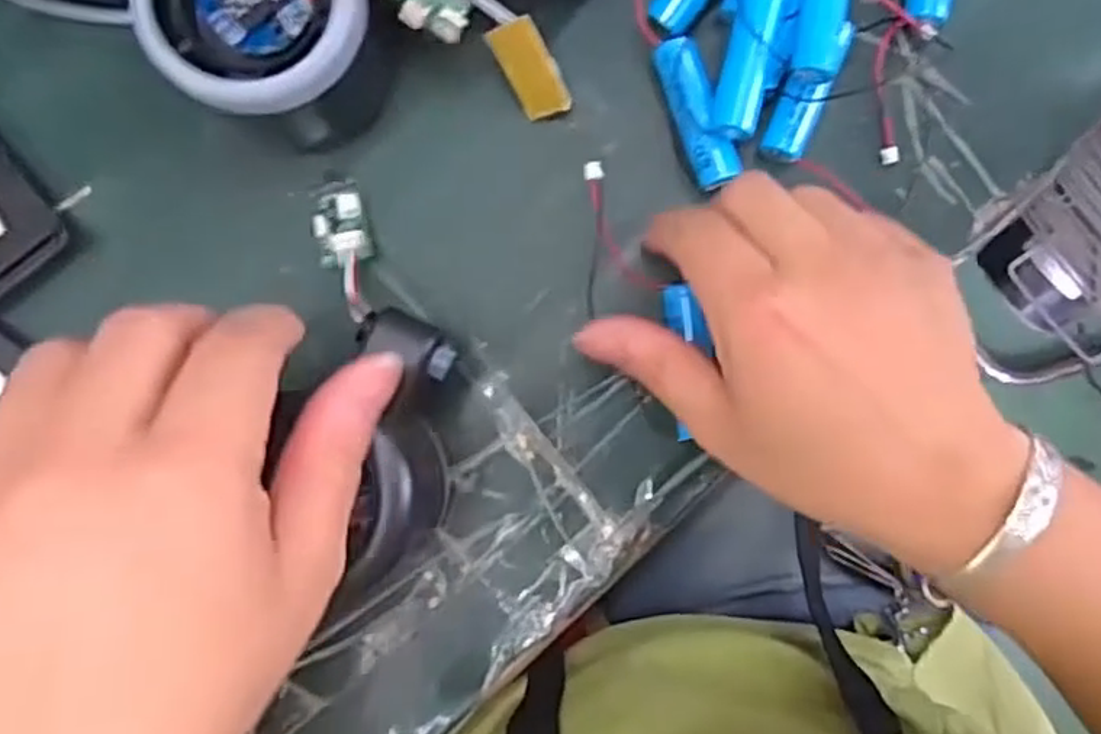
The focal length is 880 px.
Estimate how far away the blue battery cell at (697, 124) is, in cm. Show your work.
Edges: (664, 39), (722, 185)
Physical size ≈ 5.2 cm
Size in the image = sqrt((722 - 664)^2 + (185 - 39)^2) = 157 px
Depth = focal length * physical size / size in the image = 880 * 5.2 / 157 = 29.1 cm
